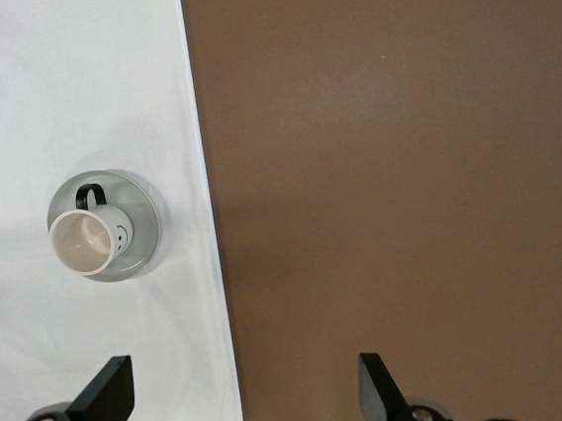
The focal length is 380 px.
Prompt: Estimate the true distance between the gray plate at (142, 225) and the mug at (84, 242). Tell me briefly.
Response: Around 9.3 cm.

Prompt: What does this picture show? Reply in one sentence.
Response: A white mug with a black handle sits on a gray saucer on a white cloth beside a brown surface, with black gripper fingers at the bottom edge.

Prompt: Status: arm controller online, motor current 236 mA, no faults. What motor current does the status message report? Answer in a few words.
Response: 236 mA

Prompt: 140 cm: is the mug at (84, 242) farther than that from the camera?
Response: no

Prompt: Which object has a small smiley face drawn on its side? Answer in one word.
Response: Mug

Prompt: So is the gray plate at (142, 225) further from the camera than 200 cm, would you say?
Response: no

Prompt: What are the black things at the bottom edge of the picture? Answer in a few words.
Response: The gripper's fingers

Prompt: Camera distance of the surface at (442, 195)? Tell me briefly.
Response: About 59.0 cm from the camera.

